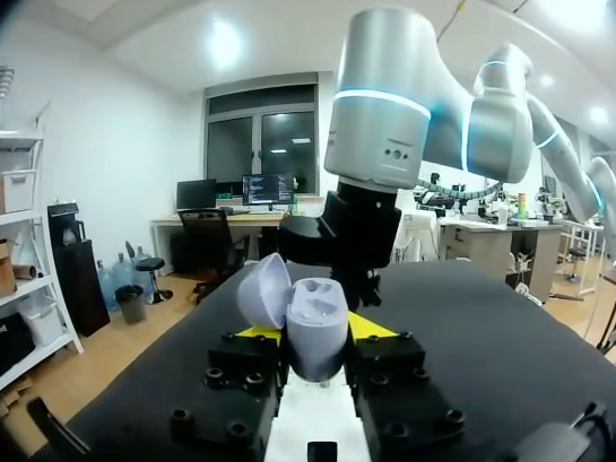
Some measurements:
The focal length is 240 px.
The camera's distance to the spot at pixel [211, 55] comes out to 1.895 m.
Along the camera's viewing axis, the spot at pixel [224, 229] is 1.807 m out.
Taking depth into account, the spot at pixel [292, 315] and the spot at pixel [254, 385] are 0.034 m apart.
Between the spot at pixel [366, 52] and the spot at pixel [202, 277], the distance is 2.845 m.
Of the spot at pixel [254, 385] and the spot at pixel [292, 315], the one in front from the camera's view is the spot at pixel [254, 385].
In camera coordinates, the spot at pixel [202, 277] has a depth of 2.592 m.
